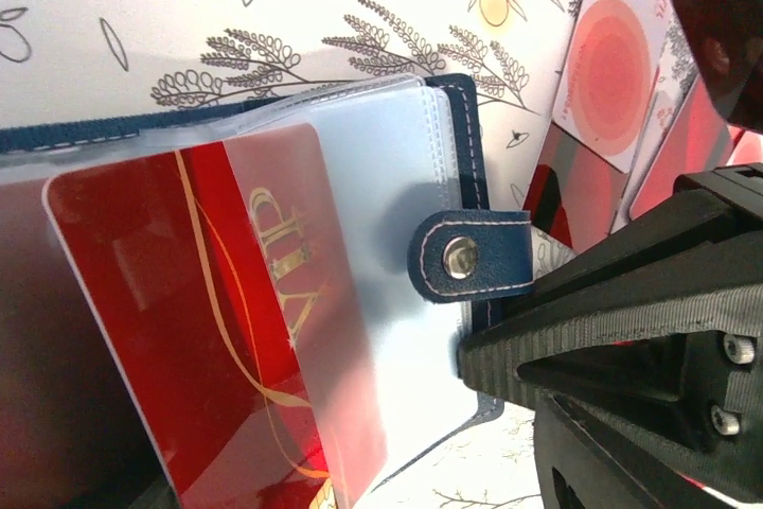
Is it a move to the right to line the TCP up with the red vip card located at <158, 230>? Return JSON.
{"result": false}
